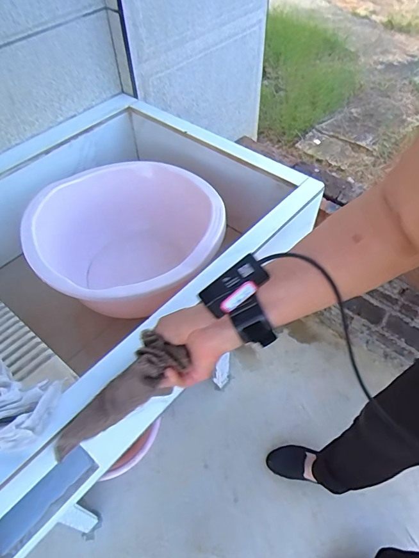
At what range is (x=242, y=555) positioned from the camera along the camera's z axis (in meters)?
1.003

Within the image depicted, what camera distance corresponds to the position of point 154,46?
0.888 meters

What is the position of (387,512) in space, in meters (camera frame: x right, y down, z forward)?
(0.486, 0.638, 1.066)

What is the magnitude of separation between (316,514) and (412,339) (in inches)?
22.33

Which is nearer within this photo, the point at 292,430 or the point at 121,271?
the point at 121,271

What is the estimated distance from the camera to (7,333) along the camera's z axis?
1.927 ft

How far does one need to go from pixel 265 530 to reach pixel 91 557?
45.0cm

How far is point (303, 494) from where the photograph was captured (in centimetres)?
109.2

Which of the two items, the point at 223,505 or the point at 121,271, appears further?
the point at 223,505

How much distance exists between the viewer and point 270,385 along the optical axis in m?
1.275

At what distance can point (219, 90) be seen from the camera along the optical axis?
3.663ft

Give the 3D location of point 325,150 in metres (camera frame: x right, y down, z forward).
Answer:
(0.765, -0.849, 2.566)

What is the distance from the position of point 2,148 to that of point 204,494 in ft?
3.274

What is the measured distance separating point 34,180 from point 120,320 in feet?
1.119

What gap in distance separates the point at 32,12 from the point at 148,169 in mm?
337

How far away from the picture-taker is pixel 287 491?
1096 mm

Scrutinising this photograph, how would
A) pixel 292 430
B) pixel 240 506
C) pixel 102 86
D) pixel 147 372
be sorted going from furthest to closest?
1. pixel 292 430
2. pixel 240 506
3. pixel 102 86
4. pixel 147 372

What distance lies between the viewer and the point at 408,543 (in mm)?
1023

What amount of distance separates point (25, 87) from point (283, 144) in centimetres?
207.0

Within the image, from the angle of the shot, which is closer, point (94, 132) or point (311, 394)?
point (94, 132)

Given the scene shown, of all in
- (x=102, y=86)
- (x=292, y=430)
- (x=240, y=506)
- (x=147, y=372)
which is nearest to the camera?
(x=147, y=372)

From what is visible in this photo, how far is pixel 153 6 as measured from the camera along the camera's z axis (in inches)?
32.68

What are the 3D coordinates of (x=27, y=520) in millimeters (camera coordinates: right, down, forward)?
(-255, 338, 545)
